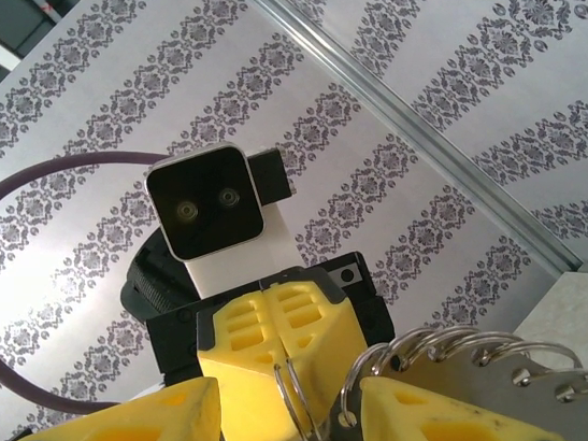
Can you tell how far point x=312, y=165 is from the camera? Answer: 74.8 cm
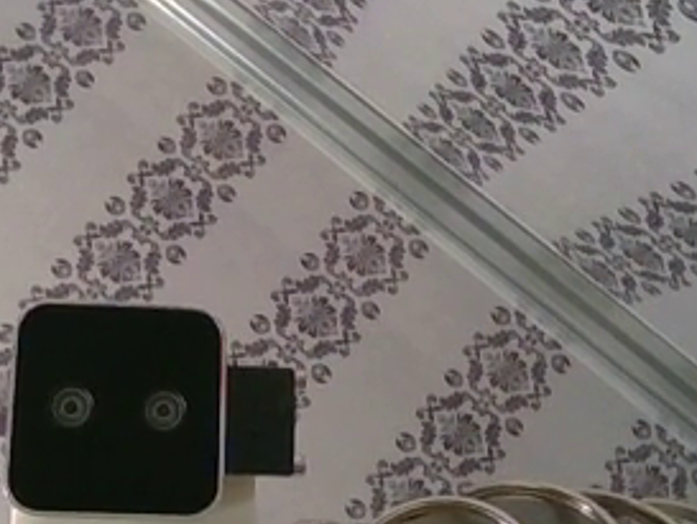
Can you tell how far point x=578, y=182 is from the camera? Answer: 65.3 cm
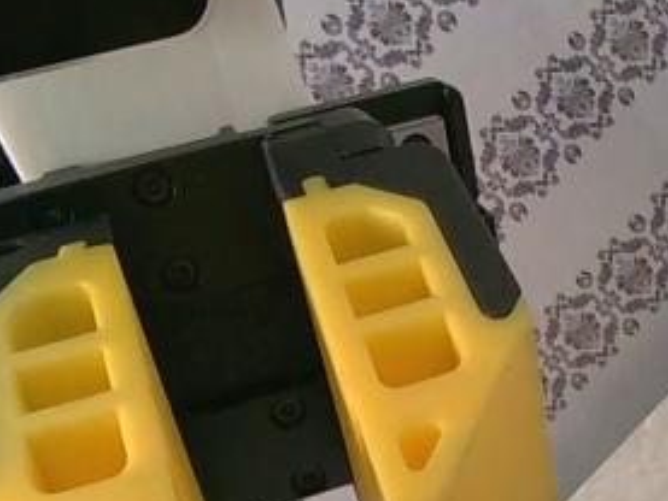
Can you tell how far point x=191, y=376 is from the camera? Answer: 16.6 cm
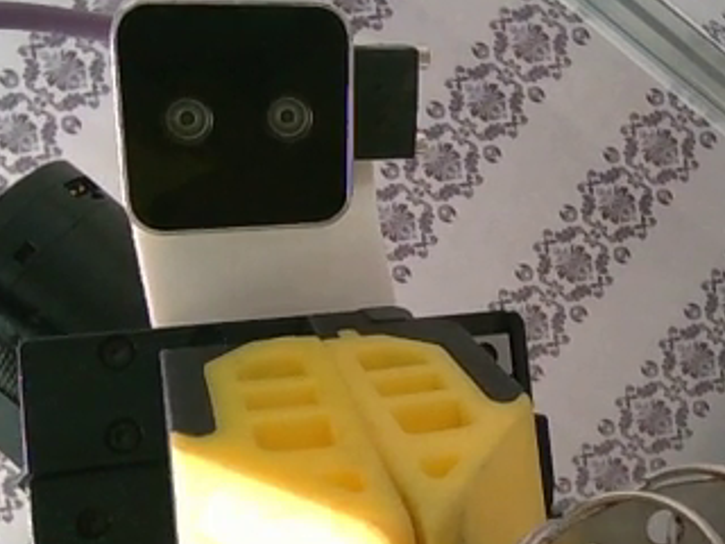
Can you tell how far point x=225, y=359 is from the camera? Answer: 14.5 cm
